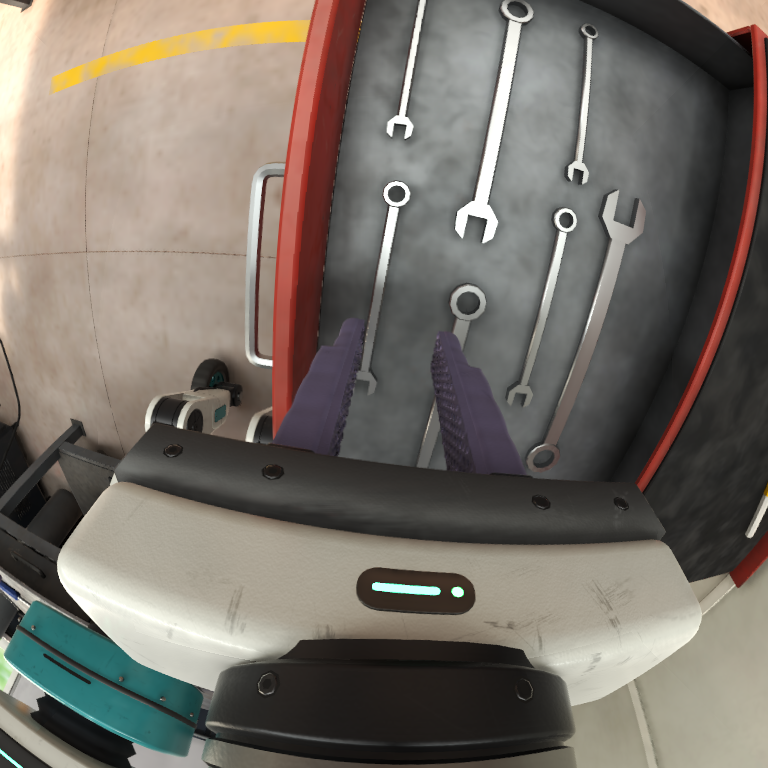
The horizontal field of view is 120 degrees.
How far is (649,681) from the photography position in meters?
0.473

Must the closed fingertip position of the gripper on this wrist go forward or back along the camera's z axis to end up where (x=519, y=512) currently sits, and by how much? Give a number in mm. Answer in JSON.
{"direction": "back", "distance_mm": 136}

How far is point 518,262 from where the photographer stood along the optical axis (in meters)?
0.288

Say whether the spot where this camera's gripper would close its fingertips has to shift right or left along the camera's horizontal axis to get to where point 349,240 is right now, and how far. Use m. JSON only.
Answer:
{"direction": "left", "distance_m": 0.037}

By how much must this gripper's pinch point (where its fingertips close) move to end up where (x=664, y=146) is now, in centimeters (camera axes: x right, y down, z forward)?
(25.4, -20.0, 1.3)

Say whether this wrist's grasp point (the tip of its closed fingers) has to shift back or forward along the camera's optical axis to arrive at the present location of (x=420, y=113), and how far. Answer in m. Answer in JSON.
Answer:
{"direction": "forward", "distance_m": 0.027}

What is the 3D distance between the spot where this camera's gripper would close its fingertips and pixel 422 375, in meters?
0.139

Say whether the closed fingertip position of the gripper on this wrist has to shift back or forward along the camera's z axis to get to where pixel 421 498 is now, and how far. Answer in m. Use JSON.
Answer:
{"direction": "back", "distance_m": 0.135}

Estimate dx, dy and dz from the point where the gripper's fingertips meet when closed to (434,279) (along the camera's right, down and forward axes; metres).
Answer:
(0.034, -0.066, 0.092)

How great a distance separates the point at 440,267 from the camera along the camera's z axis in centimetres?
29.4

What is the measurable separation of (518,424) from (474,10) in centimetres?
40.0

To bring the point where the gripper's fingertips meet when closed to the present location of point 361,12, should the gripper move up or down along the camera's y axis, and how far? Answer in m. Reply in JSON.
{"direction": "up", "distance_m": 0.278}

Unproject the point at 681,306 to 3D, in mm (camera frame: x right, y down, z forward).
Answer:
(314, -82, 292)

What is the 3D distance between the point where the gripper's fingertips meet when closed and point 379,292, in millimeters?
108

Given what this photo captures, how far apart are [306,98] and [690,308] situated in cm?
40.1

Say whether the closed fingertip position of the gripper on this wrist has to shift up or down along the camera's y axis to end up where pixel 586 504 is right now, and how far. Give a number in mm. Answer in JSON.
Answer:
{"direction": "down", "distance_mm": 51}

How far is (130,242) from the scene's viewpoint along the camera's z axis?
0.968 m

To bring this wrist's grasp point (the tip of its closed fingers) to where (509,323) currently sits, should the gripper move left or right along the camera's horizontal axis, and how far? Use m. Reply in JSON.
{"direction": "right", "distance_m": 0.105}

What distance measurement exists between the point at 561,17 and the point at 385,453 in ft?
1.542

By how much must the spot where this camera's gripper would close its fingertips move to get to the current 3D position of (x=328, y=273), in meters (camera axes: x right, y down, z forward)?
(-0.056, -0.072, 0.093)
